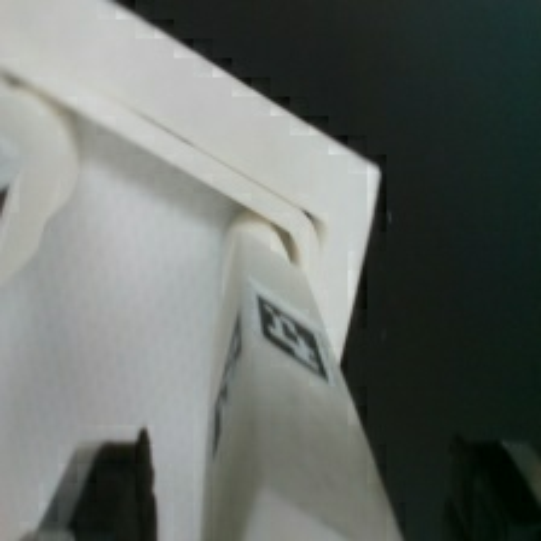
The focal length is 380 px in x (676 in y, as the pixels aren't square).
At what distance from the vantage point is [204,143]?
16.0 centimetres

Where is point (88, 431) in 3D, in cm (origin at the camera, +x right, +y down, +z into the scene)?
(-9.6, 4.8, 19.8)

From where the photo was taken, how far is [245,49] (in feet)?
0.61

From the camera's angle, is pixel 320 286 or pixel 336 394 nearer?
pixel 336 394

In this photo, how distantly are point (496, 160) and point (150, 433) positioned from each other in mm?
208

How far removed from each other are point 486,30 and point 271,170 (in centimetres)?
12.8

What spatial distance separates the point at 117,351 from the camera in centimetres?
19.4

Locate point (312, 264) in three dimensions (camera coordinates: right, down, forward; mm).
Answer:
(18, 0, 175)

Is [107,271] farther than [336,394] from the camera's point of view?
Yes

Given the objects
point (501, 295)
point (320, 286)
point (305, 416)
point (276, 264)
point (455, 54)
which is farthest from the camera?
point (501, 295)

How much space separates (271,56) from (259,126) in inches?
1.40

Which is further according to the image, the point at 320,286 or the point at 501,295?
the point at 501,295

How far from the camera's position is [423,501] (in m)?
0.24

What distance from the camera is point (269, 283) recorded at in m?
0.13

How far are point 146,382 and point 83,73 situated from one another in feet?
0.30

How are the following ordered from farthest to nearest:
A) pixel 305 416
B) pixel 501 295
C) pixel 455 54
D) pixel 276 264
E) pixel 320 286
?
pixel 501 295 > pixel 455 54 > pixel 320 286 > pixel 276 264 > pixel 305 416

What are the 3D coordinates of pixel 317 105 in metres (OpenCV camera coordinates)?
(0.022, -0.046, 0.195)

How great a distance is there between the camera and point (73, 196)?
0.591ft

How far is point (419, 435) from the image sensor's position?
23.3 centimetres

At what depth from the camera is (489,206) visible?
0.715 ft

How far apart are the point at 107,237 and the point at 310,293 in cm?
10.2

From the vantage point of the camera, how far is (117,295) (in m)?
0.19

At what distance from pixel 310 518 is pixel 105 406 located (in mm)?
165
